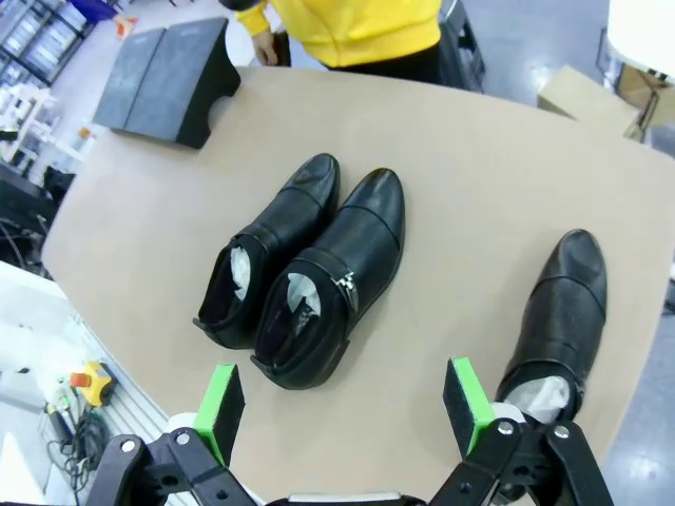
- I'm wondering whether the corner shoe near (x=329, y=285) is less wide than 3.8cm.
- No.
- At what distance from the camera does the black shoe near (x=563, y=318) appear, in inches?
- 11.6in.
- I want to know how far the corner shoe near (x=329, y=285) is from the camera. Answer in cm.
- 36.2cm.
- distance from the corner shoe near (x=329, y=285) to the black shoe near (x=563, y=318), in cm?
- 22.0cm.
